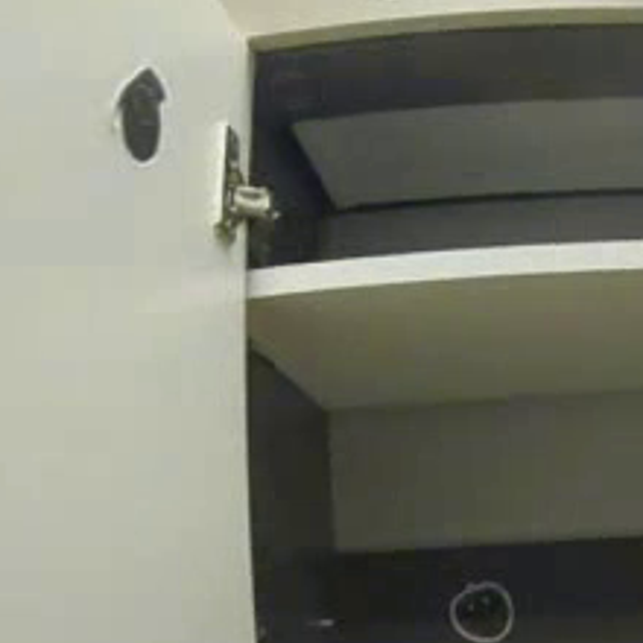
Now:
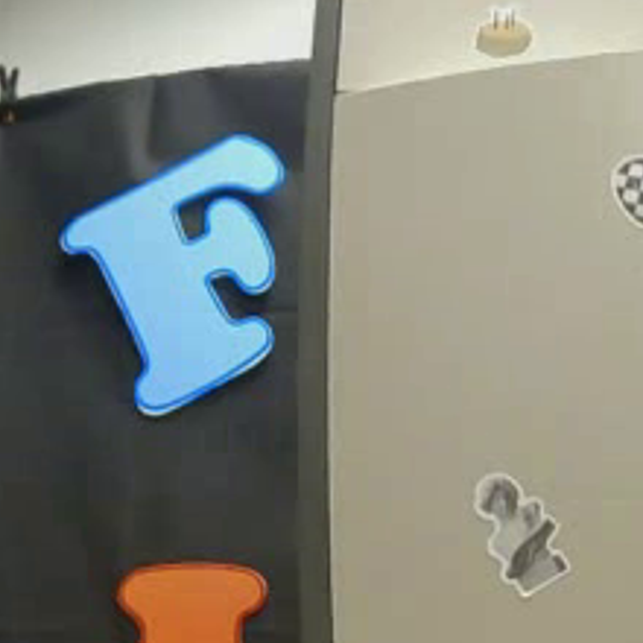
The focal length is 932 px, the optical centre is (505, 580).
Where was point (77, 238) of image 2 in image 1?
out of view
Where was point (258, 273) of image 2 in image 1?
hidden
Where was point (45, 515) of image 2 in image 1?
out of view
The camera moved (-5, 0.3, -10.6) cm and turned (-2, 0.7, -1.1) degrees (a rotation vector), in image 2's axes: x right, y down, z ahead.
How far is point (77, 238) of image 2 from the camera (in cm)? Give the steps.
Same point in image 1: out of view, so can't triangulate
Estimated depth ≈ 96.7 cm
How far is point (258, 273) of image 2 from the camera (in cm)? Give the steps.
Same point in image 1: hidden, so can't triangulate
Estimated depth ≈ 99.3 cm
